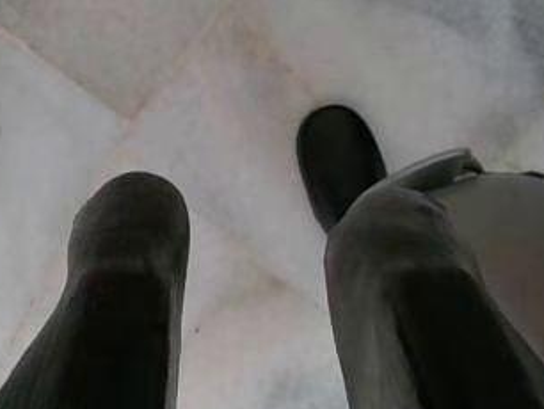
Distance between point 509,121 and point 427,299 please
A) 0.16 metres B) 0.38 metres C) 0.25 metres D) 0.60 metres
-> D)
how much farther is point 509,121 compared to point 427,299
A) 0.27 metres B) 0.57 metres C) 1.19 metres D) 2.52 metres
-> B)
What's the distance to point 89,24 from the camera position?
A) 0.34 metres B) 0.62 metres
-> B)
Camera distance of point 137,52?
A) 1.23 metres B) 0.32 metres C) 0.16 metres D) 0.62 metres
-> D)
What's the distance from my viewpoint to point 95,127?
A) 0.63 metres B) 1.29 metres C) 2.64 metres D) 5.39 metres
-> A)
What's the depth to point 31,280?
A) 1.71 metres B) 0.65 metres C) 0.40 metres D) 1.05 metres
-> B)
